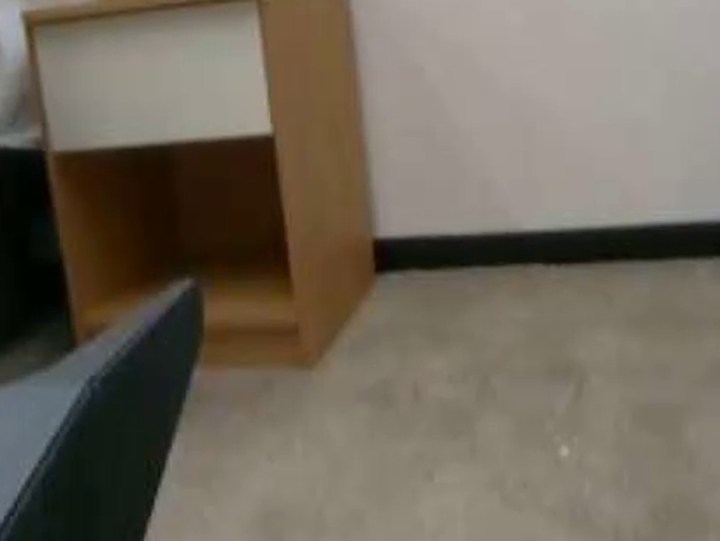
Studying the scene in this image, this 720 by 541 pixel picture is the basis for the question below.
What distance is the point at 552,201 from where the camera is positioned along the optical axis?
1469 millimetres

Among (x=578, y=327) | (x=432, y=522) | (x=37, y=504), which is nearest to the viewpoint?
(x=37, y=504)

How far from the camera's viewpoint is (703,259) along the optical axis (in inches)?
55.36

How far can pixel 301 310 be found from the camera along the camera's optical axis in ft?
4.298

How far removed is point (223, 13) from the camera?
3.982 feet

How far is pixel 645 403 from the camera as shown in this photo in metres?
1.077

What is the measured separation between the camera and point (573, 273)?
56.98 inches

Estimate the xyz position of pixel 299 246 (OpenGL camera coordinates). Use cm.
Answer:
(-8.5, 2.8, -131.0)

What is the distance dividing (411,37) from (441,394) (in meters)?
0.518

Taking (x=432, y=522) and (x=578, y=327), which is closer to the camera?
(x=432, y=522)

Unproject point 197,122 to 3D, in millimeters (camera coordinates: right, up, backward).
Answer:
(-227, 161, -1274)

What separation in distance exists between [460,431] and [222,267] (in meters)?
0.593

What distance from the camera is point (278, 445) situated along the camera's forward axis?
117.1 centimetres

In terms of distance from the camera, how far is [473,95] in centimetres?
147.1

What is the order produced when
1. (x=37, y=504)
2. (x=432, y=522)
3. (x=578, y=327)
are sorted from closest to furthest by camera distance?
(x=37, y=504), (x=432, y=522), (x=578, y=327)

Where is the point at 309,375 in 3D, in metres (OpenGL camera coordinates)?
(-0.069, -0.114, -1.318)

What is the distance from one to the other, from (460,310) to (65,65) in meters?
0.657

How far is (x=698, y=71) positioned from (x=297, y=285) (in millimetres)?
684

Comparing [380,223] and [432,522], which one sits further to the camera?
[380,223]

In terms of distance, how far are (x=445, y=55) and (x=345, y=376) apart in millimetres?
460

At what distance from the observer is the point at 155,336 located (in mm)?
122

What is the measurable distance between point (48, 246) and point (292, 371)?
61.8 centimetres

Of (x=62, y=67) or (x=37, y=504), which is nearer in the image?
(x=37, y=504)
